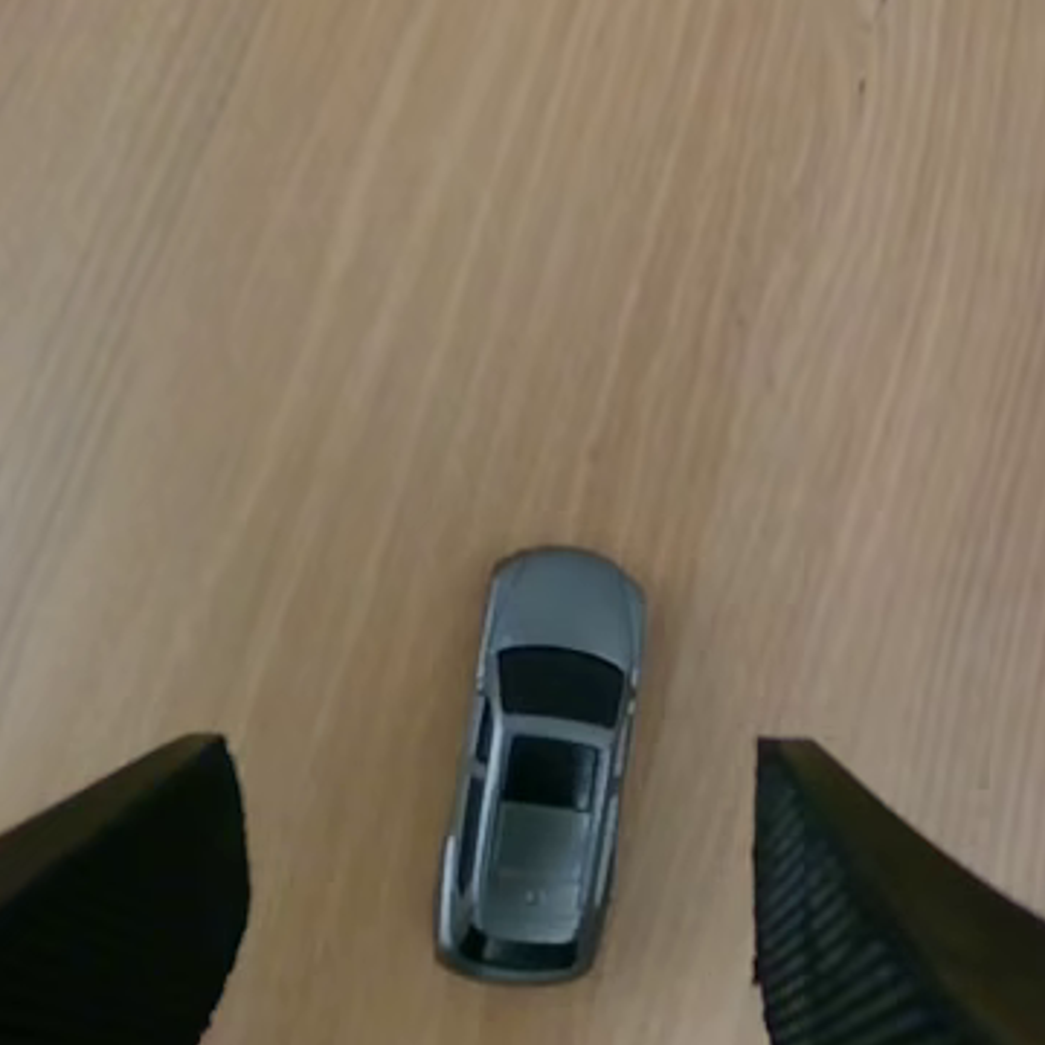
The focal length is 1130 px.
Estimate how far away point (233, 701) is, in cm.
18.5
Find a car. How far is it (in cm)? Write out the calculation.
Position in the image: (523, 883)
Edge pixels: (510, 981), (574, 550)
Apparent span = sqrt((574 - 510)**2 + (981 - 550)**2) = 436 px
Physical span ~ 6.6 cm
Distance from the camera = focal length * physical span / apparent span = 1130 * 6.6 / 436 = 17.1 cm
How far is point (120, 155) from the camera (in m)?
0.201
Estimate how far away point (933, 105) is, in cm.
22.6
